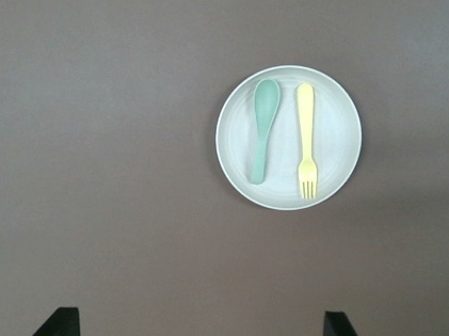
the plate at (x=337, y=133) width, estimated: 20.1 centimetres
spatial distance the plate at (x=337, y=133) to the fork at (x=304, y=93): 7.4 centimetres
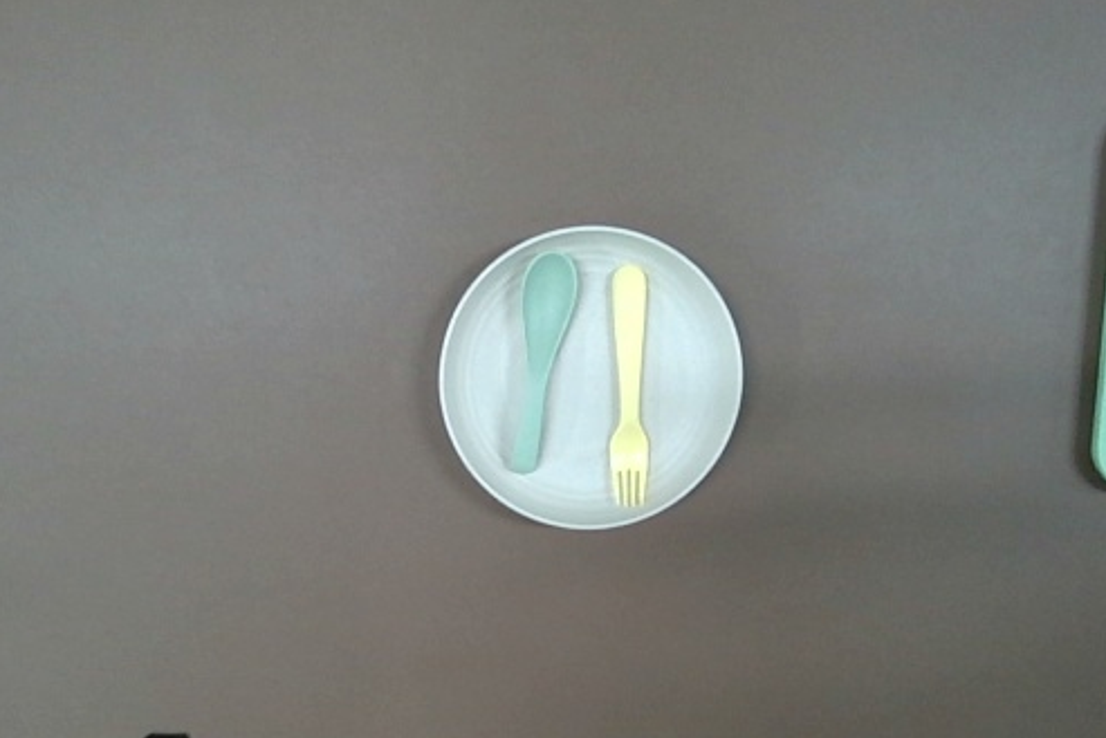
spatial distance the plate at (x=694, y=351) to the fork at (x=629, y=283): 6.4 centimetres
